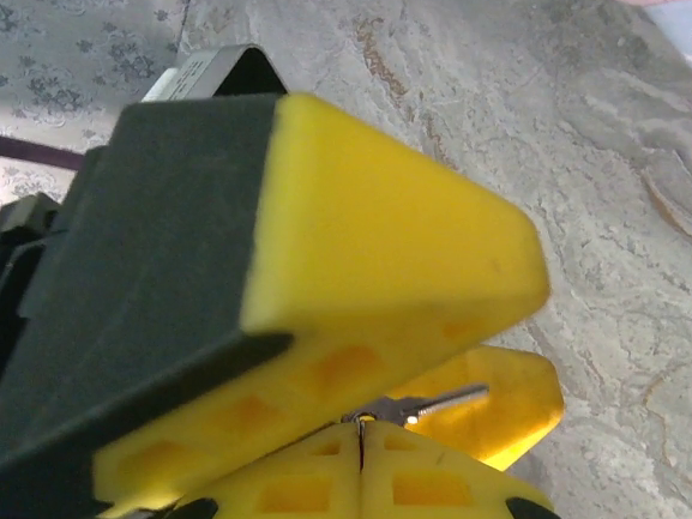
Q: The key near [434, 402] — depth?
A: 11.1 cm
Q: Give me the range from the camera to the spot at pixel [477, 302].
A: 5.1 cm
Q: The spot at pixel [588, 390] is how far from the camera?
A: 15.1 cm
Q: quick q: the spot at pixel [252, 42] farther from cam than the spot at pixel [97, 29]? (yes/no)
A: no
